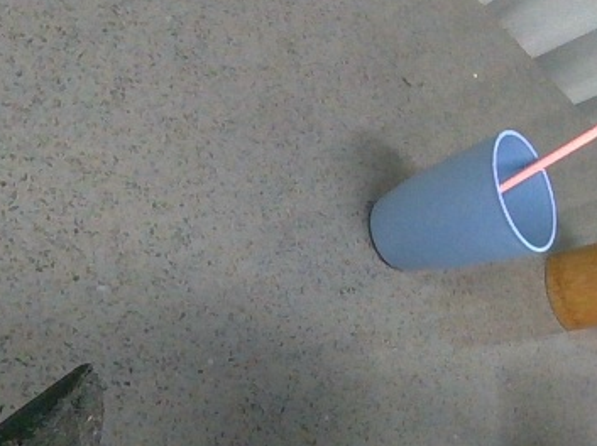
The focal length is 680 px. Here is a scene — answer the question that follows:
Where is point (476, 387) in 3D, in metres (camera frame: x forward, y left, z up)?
(0.490, -0.132, -0.122)

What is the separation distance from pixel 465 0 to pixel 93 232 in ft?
1.648

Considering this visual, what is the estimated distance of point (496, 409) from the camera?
0.503 metres

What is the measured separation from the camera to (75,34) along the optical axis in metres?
0.325

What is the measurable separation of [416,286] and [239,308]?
168 millimetres

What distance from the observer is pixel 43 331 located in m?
0.270

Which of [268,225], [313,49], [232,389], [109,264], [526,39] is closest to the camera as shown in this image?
[109,264]

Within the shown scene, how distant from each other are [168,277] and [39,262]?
63 mm

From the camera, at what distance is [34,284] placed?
0.274m

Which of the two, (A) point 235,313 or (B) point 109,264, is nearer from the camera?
(B) point 109,264

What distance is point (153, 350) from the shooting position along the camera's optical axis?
30.5 cm

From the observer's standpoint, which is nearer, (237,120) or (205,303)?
(205,303)

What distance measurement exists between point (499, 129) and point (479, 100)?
0.121 ft

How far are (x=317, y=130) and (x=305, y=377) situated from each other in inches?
6.38

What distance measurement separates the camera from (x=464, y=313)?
50.8cm

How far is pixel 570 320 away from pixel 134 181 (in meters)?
0.454

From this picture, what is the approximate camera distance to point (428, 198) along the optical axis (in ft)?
1.350

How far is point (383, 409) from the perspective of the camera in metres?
0.408

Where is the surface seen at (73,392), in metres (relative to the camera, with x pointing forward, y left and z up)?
(0.089, 0.030, -0.023)

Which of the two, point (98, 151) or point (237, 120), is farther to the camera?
point (237, 120)

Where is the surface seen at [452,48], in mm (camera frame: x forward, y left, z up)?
(622, -140, 159)

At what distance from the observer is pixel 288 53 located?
1.448 ft

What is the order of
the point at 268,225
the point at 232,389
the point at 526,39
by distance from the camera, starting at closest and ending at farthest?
the point at 232,389 → the point at 268,225 → the point at 526,39
